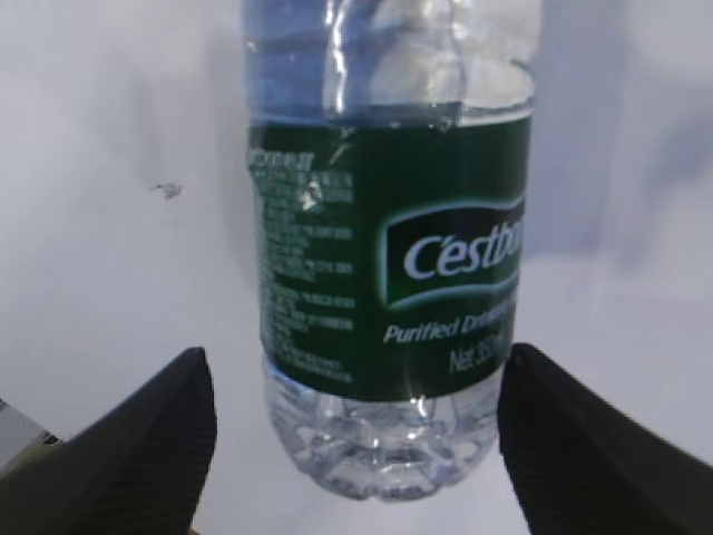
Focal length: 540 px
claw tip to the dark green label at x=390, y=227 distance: 38 mm.
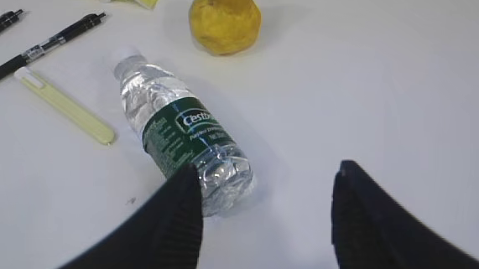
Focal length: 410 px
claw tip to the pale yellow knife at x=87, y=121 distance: 309 mm.
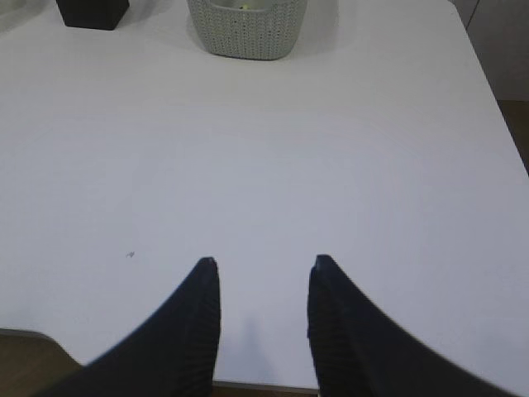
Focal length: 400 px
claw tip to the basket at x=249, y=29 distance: 435 mm.
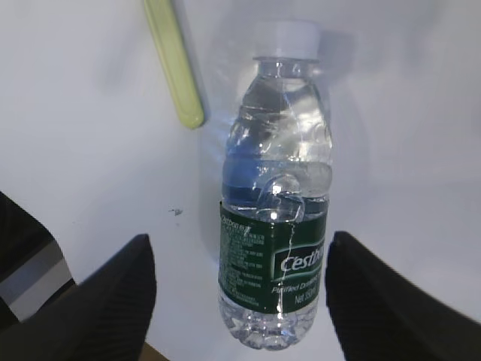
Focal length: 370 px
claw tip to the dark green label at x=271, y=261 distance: 74 mm.
